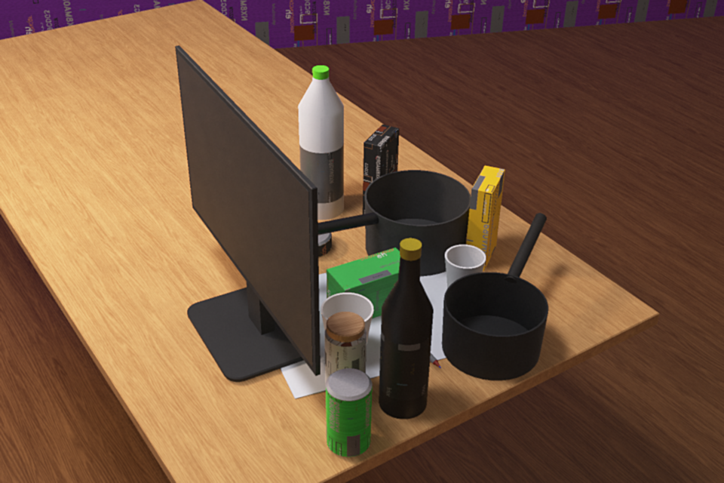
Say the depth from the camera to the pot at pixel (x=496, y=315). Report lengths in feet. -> Around 5.3ft.
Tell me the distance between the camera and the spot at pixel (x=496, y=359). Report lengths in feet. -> Around 4.8ft.
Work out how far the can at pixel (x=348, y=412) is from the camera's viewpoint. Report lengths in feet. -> Around 4.3ft.
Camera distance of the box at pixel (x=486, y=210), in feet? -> Around 5.5ft.
